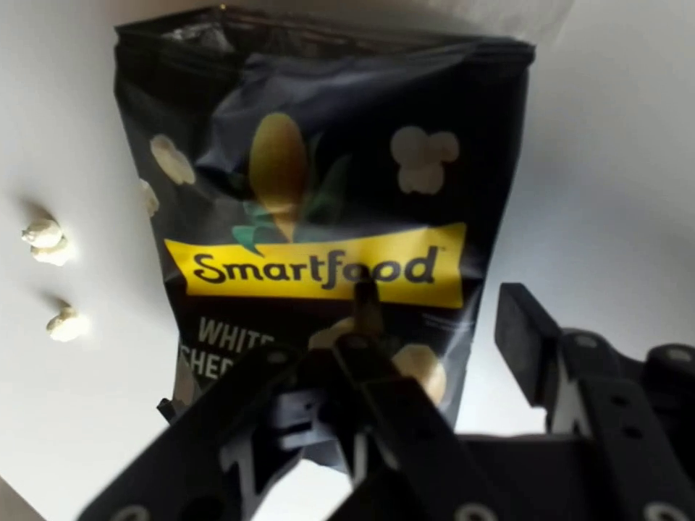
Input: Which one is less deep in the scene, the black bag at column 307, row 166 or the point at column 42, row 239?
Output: black bag at column 307, row 166
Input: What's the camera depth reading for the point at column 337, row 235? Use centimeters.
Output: 15.0
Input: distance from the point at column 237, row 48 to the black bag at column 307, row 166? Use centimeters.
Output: 3.4
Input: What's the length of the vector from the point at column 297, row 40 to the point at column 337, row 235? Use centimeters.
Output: 5.2
